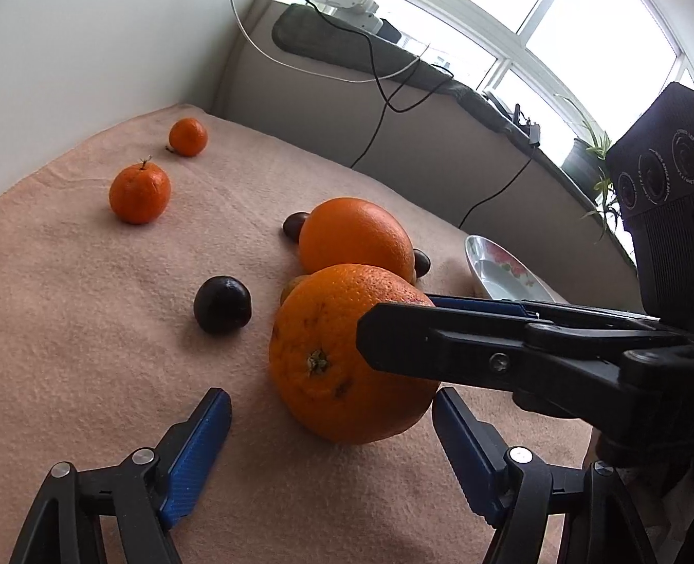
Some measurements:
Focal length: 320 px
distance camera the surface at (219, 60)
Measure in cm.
Roughly 37.1 centimeters from the viewpoint.

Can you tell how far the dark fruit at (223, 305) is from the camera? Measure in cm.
Depth: 13.0 centimeters.

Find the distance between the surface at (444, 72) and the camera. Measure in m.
0.427 meters from the camera.

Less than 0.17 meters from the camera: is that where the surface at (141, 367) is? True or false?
True

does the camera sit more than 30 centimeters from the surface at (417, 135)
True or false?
True

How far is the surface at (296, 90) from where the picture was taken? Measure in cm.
Roughly 43.6 centimeters.

